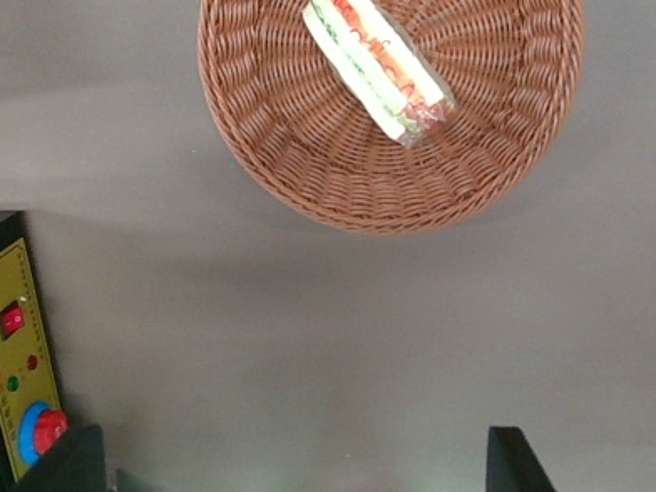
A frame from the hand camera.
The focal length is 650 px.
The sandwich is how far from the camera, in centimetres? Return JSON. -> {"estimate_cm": 45.6}
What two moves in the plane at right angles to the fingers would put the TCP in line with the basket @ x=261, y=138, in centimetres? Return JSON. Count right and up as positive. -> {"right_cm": -5.8, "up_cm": 6.3}
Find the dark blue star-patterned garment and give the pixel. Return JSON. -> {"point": null}
